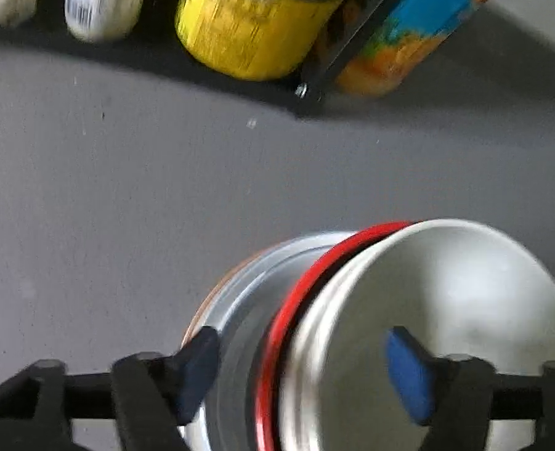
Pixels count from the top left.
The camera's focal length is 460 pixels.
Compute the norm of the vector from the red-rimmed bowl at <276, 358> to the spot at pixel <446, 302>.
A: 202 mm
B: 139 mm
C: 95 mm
C
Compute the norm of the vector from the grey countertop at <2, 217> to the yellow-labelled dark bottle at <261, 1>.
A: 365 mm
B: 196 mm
B
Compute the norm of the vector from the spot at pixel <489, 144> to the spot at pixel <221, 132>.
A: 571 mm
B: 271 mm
B
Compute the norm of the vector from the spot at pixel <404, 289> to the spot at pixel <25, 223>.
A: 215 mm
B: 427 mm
A
